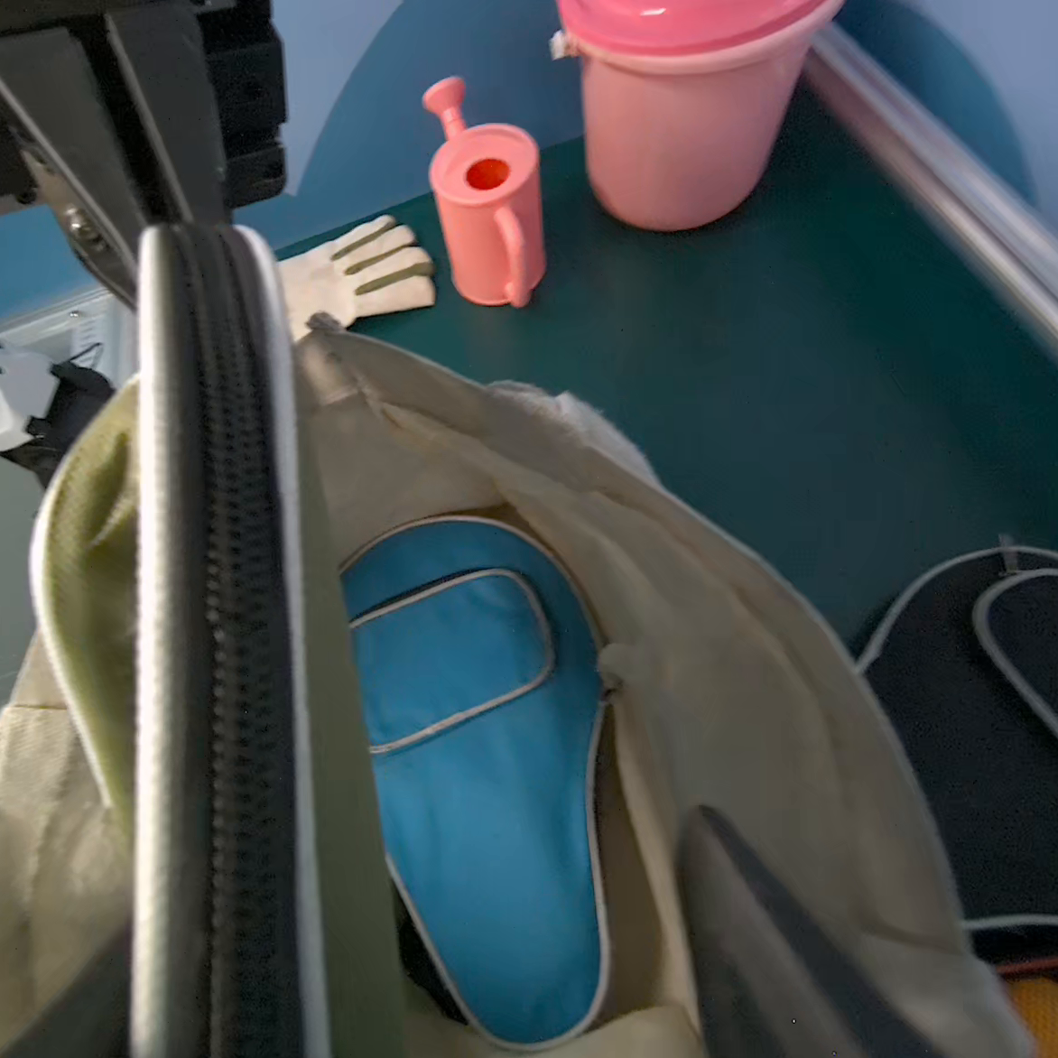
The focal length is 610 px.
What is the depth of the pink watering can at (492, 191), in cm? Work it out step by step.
Real span ≈ 9.1 cm
Endpoints: (435, 196), (539, 187)
Apparent span = √((539 − 435)² + (196 − 187)²) = 104 px
Depth = focal length × real span ÷ apparent span = 610 × 9.1 ÷ 104 = 53.4 cm
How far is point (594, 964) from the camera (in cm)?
7.1
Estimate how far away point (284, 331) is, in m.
0.077
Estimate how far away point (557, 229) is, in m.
0.644
